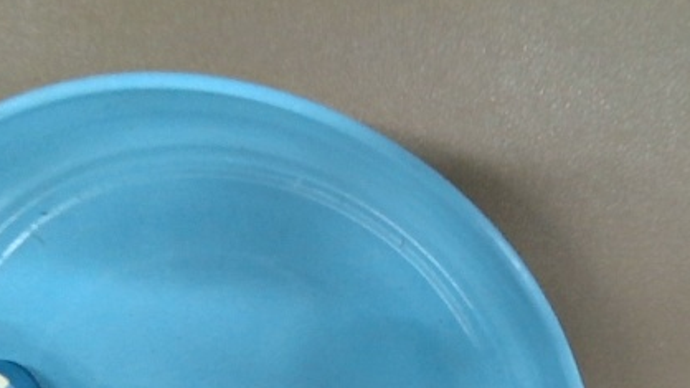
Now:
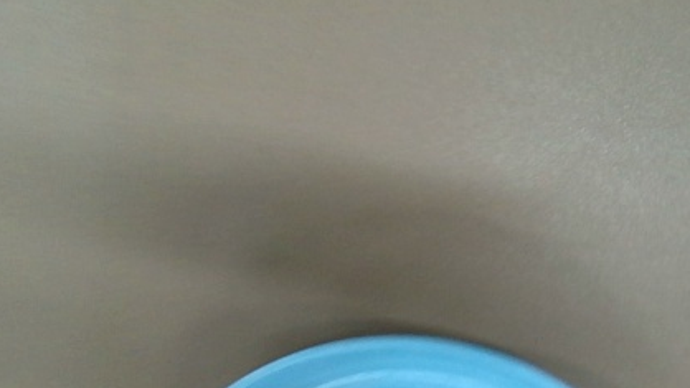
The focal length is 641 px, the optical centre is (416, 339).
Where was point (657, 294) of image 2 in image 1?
[513, 17]
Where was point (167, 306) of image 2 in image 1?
out of view
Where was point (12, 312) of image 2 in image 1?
out of view
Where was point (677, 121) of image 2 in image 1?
out of view
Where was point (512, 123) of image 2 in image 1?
out of view
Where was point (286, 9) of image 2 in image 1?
out of view
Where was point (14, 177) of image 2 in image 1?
out of view
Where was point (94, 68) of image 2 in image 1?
out of view
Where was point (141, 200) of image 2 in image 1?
out of view
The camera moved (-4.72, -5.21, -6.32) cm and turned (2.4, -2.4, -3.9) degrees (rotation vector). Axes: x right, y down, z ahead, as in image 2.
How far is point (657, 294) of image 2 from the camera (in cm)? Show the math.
Same point in image 1: (513, 17)
Lens distortion: small
With the camera's turn undone = (513, 17) rotated by (-2.4, 2.4, 3.9) degrees = (559, 56)
Parallax in y = 56 - 294 = -238 px
Pixels from centre = 56 - 339 = -283 px
Depth = (focal length * move down - pixels from centre * move ahead) / parallax = (641 * (-5.21) - (-283) * (-6.32)) / (-238) = (-3339.61 - 1788.56) / (-238) = -5128.17 / (-238) = 21.5 cm
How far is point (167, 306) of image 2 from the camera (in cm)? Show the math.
Same point in image 1: out of view, so can't triangulate
Depth: about 23.3 cm
